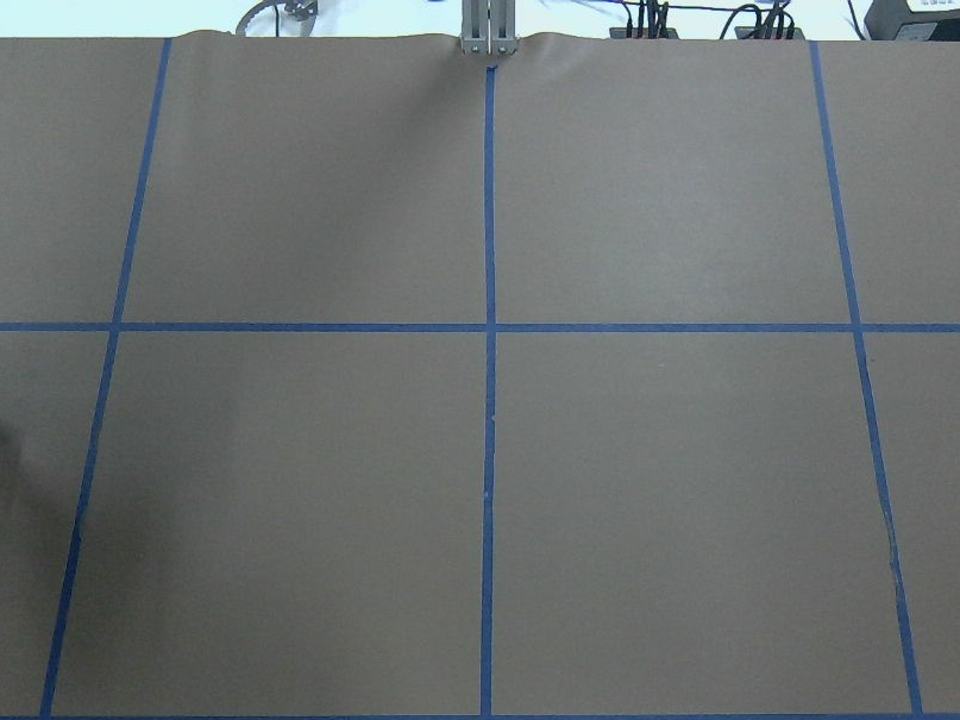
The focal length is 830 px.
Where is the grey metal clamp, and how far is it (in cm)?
(303, 12), 118.3 cm
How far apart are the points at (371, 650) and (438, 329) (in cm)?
34.1
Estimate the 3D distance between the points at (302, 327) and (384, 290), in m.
0.098
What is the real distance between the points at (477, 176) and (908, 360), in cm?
52.1
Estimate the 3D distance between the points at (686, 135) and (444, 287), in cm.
35.2
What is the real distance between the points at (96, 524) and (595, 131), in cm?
70.0
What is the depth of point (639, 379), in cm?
88.0
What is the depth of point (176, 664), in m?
0.768
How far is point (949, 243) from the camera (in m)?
0.944
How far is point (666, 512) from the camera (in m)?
0.827
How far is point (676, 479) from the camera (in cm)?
84.7
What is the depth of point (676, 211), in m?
0.957
